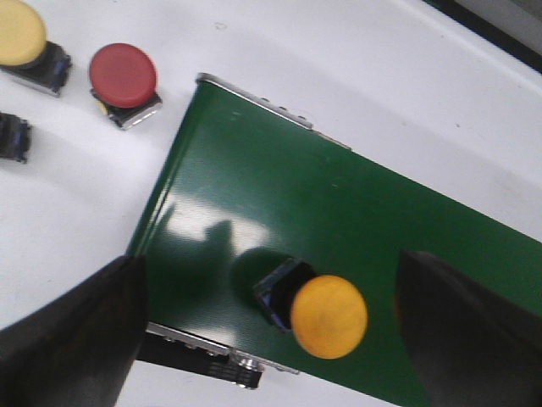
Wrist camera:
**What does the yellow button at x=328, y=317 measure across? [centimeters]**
3.6 centimeters

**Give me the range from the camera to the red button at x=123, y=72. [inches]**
9.7 inches

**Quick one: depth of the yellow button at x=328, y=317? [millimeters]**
189 millimeters

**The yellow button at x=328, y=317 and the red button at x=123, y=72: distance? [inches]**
7.1 inches

